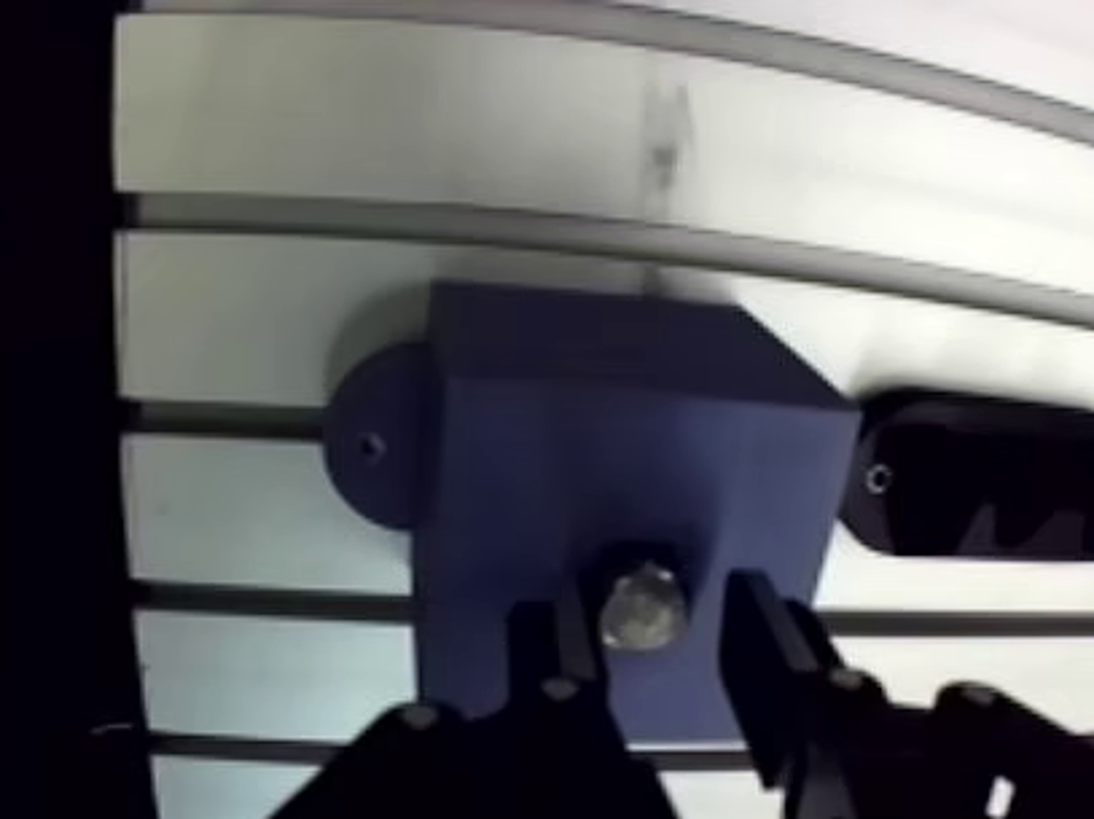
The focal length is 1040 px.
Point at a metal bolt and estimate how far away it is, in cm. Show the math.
Location: (643, 618)
Edge pixels: (600, 606), (686, 606)
Span in pixels = 686 − 600 = 86 px
True span ≈ 1.5 cm
Depth = focal length × true span / span in pixels = 1040 × 1.5 / 86 = 18.1 cm
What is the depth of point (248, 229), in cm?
22.4
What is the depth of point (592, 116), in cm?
21.5
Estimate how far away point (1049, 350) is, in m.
0.248
